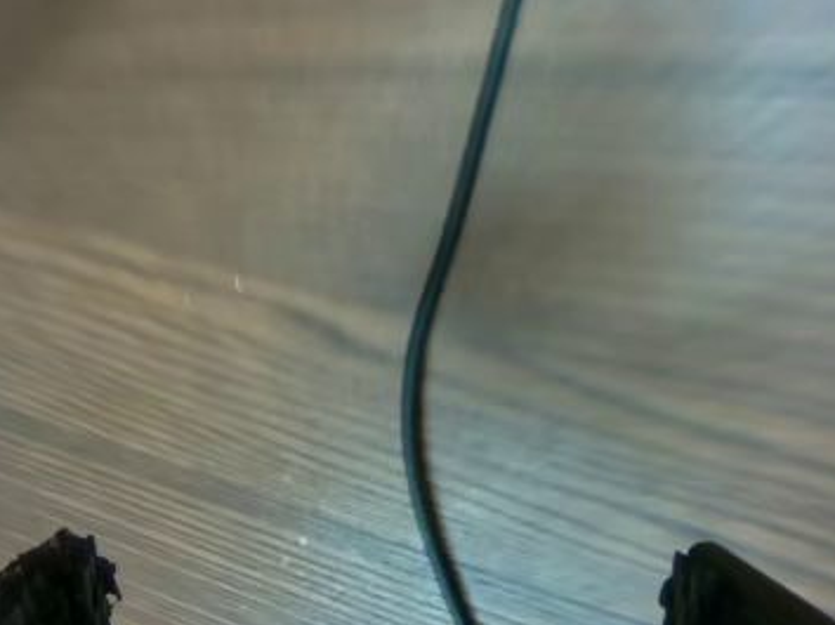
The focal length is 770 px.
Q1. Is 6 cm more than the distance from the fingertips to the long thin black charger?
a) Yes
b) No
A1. b

